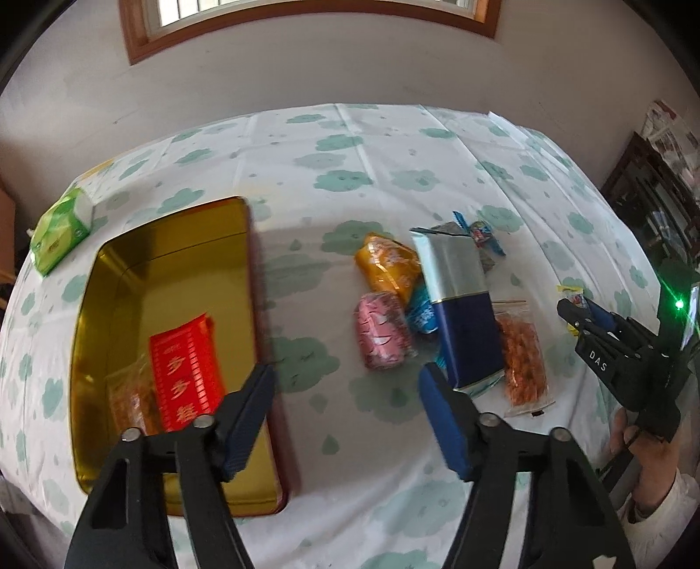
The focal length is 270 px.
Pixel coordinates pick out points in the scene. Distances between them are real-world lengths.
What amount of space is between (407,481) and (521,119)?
159.2cm

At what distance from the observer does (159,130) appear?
0.827m

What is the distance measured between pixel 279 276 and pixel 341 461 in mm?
155

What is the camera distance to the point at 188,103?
77.3 centimetres

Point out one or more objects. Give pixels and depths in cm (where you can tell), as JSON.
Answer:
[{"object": "green tissue pack", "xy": [61, 228]}, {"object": "red packet", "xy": [186, 372], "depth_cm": 16.7}, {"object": "gold tin", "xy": [110, 272]}, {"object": "silver-and-blue pouch", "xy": [464, 315], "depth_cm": 16.9}, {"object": "orange snack bag", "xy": [523, 359], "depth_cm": 17.2}]

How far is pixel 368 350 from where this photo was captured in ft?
0.593

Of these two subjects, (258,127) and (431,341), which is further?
(258,127)

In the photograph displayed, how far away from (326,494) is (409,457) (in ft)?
0.204

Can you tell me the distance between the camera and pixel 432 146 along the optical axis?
35.1cm

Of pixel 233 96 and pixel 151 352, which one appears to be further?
pixel 233 96

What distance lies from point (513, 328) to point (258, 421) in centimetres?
19.2

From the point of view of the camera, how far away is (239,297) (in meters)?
0.217

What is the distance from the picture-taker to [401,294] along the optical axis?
0.193 metres

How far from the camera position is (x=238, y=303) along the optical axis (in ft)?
0.704

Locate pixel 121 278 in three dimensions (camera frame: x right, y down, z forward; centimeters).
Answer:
(-24.6, -2.1, 21.5)

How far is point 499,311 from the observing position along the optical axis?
20.0 cm

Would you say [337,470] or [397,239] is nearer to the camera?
[337,470]

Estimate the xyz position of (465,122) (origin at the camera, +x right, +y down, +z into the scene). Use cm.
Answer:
(23.8, -35.6, 42.5)
